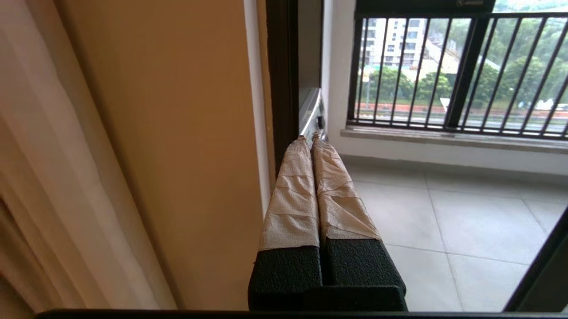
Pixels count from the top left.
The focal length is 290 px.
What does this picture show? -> A black gripper with tape-wrapped fingers points towards a doorway beside a tan wall and a pale curtain, with a tiled floor and a barred window overlooking trees and buildings beyond.
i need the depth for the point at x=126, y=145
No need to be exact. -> It's about 37 cm away.
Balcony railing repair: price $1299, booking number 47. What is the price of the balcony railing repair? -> $1299
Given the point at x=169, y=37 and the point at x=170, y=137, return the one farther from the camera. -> That's the point at x=170, y=137.
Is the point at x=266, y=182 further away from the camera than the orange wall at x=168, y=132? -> Yes.
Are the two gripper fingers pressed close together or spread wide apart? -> Close together
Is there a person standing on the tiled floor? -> No, nobody is standing on the tiled floor.
